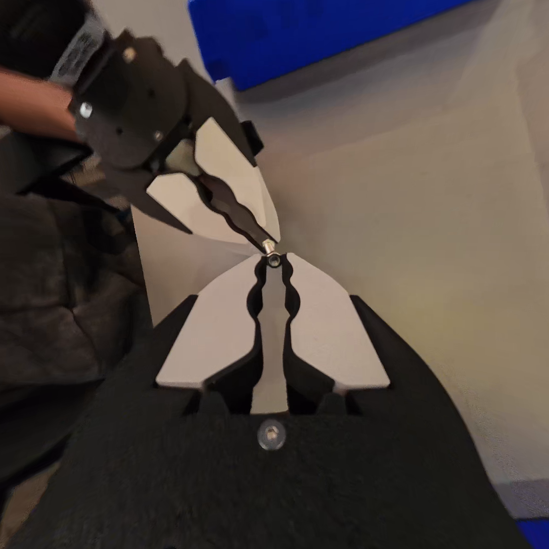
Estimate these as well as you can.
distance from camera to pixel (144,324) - 33.5 cm
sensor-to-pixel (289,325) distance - 8.2 cm
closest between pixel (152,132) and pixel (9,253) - pixel (152,132)
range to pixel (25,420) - 23.4 cm
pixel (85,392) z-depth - 27.9 cm
